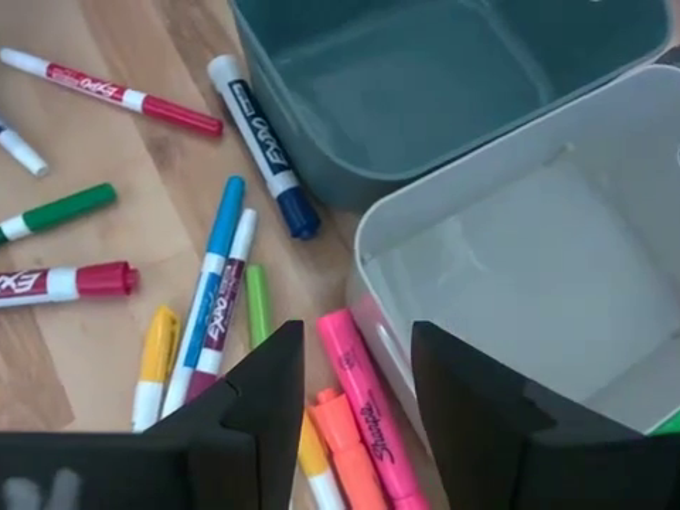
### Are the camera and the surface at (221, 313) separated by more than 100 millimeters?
Yes.

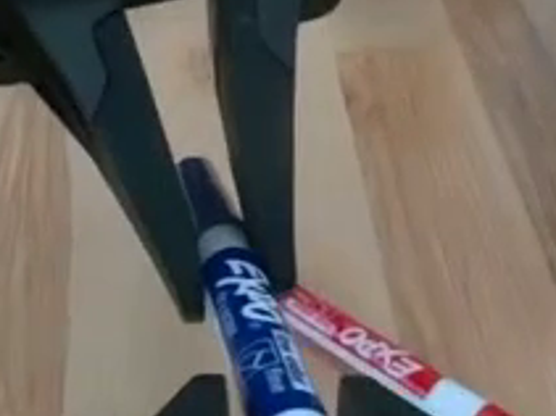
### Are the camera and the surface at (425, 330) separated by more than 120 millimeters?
Yes.

